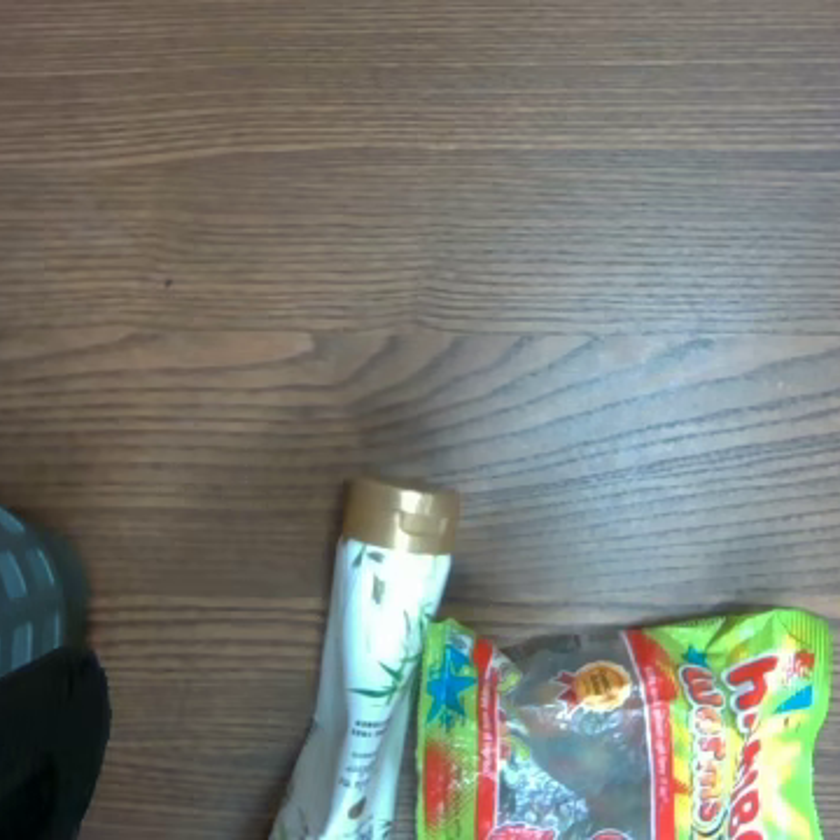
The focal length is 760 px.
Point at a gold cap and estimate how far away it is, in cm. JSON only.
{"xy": [402, 514], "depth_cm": 30.3}
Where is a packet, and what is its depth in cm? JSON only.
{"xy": [619, 733], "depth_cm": 30.5}
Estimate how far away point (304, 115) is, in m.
0.362
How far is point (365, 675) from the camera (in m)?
0.295
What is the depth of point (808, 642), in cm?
31.1
